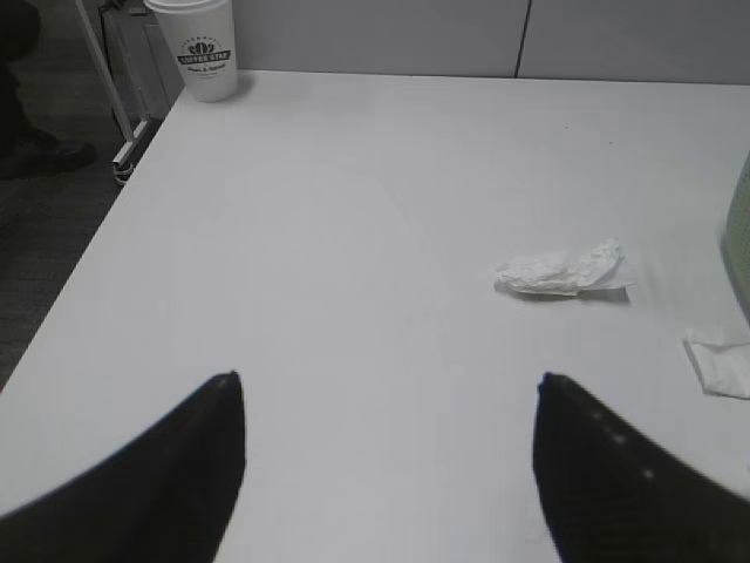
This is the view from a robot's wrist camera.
- TCP to the tissue at [564, 272] along tool axis: 12.7 inches
- sideways offset of the tissue at [564, 272] from fingertips: 5.6 inches right
